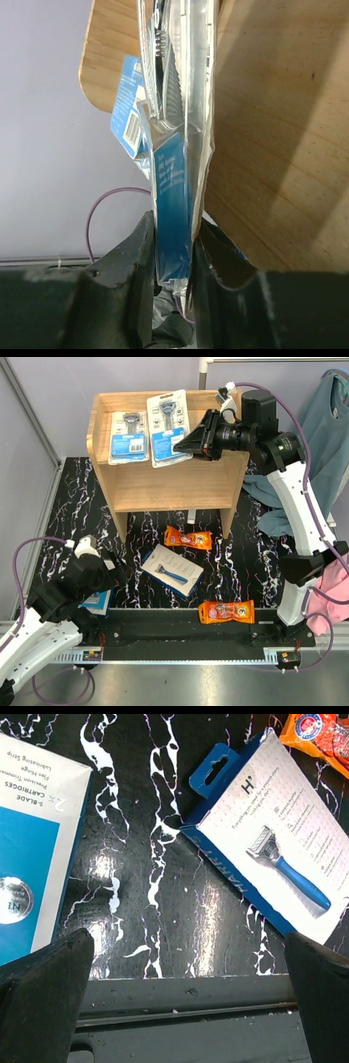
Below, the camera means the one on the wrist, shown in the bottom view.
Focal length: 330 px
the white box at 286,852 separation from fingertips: 17.8 cm
